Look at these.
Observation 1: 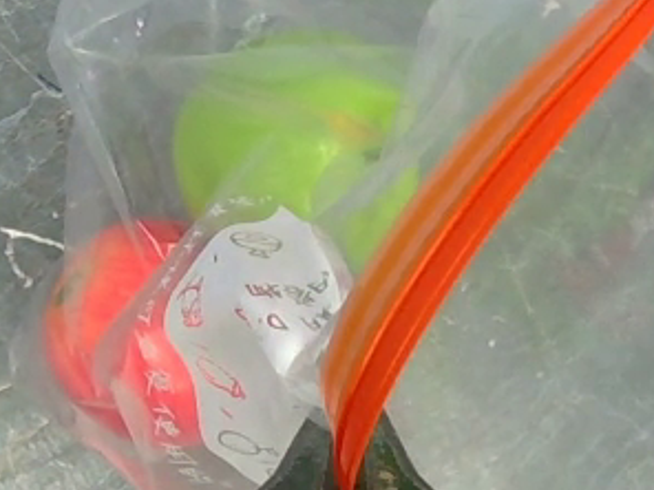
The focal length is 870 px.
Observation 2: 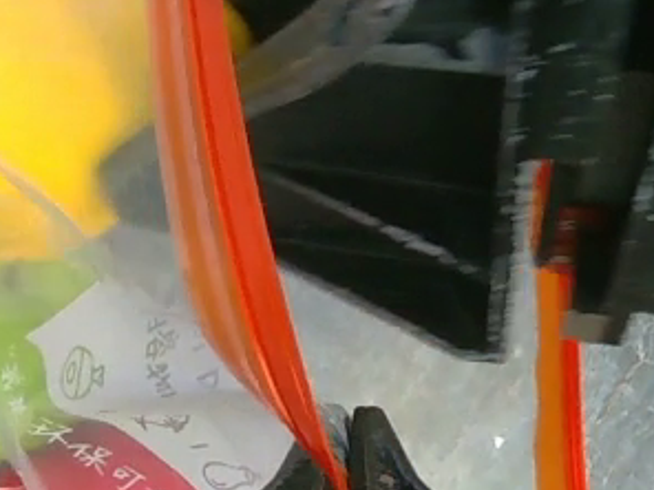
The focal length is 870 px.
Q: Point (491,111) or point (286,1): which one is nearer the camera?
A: I'd say point (491,111).
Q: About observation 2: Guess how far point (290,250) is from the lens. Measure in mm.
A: The depth is 154 mm.
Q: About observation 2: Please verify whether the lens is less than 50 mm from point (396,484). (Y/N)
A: N
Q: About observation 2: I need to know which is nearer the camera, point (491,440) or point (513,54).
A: Looks like point (513,54).
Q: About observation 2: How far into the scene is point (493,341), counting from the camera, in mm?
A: About 139 mm from the camera.
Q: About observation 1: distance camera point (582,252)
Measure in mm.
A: I'd say 382 mm.
